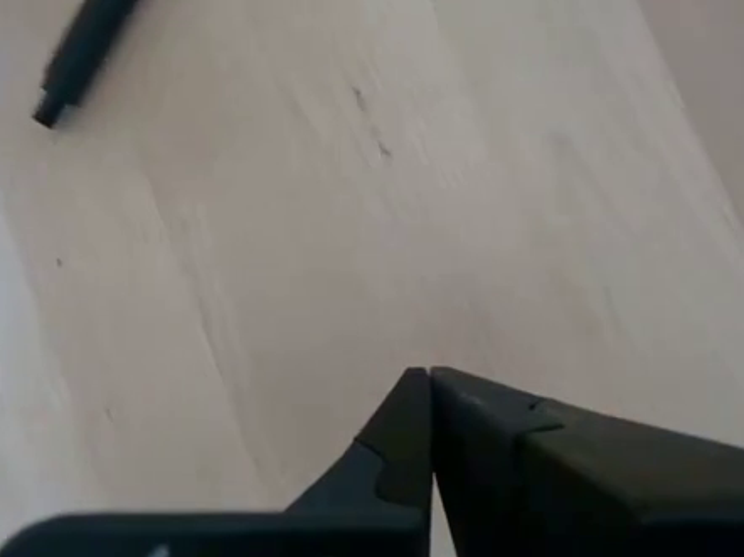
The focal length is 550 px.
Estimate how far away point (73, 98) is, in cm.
16.0
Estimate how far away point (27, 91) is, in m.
0.167
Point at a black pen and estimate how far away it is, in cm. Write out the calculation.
Location: (78, 58)
Endpoints: (59, 45), (100, 68)
Span in the image = √((100 − 59)² + (68 − 45)²) = 47 px
Real span ≈ 1.4 cm
Depth = focal length × real span / span in the image = 550 × 1.4 / 47 = 16.4 cm
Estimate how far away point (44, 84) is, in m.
0.160
